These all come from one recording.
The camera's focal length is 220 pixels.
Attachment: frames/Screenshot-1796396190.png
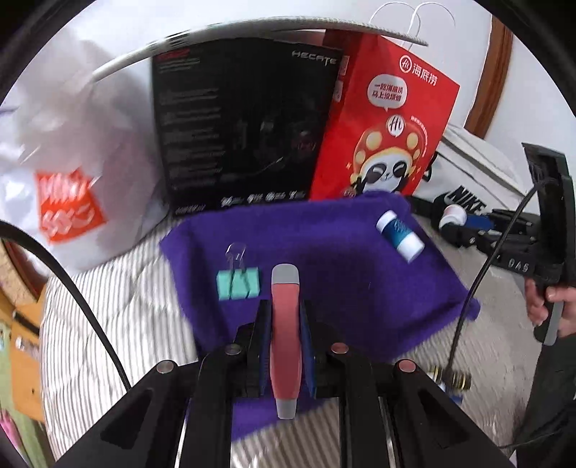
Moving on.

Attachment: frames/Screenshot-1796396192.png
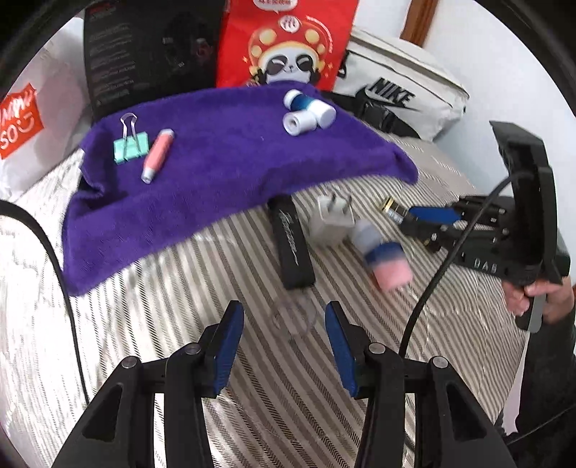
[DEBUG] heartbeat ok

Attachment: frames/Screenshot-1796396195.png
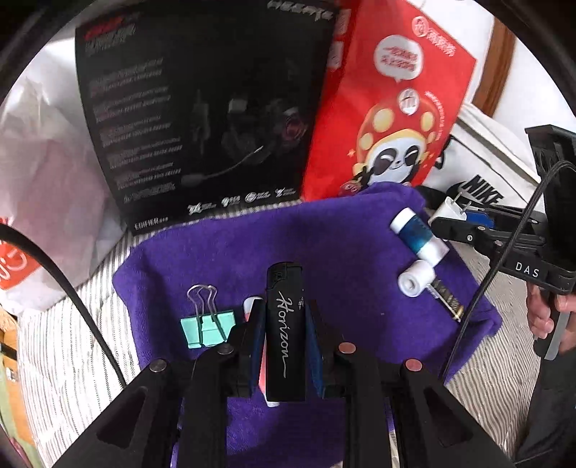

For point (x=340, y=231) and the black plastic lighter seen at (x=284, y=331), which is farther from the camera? Point (x=340, y=231)
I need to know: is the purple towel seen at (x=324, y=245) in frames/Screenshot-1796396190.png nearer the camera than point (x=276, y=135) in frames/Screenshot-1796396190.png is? No
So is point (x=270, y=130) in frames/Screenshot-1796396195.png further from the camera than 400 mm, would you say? No
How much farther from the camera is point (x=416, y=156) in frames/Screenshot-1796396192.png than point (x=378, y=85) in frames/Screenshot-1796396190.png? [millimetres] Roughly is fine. 130 mm
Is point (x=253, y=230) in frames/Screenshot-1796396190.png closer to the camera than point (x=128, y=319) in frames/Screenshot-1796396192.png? No
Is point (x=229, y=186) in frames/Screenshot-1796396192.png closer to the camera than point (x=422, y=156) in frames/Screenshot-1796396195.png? Yes
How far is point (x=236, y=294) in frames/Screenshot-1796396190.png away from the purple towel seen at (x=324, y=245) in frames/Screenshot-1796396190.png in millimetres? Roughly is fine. Approximately 130 mm
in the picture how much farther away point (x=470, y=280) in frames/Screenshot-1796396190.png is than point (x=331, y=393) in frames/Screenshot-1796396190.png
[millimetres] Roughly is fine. Approximately 225 mm
